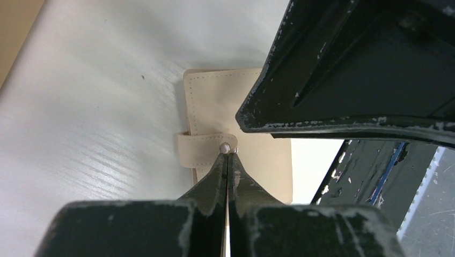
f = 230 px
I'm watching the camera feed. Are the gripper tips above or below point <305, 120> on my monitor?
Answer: below
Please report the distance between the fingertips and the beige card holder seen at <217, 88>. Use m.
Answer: 0.05
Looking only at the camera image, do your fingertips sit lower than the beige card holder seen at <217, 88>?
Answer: yes
